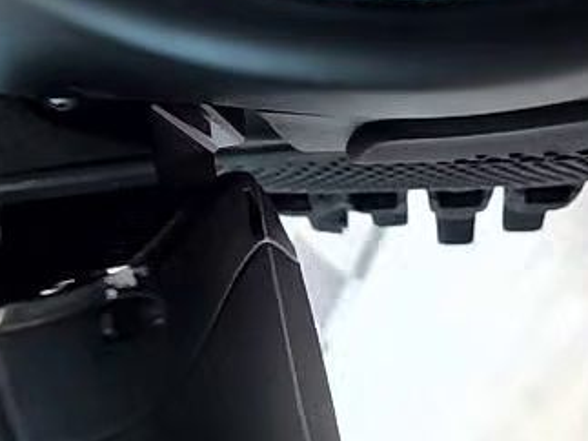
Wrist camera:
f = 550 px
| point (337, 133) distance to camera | 72 mm |
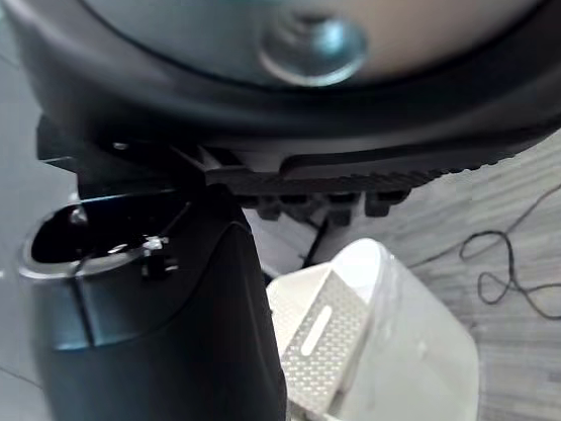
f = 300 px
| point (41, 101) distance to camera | 67 mm |
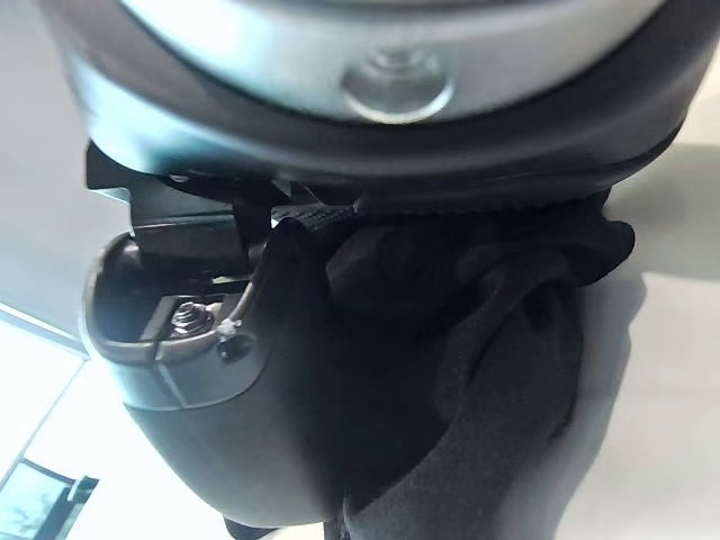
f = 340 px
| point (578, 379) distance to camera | 91 mm |
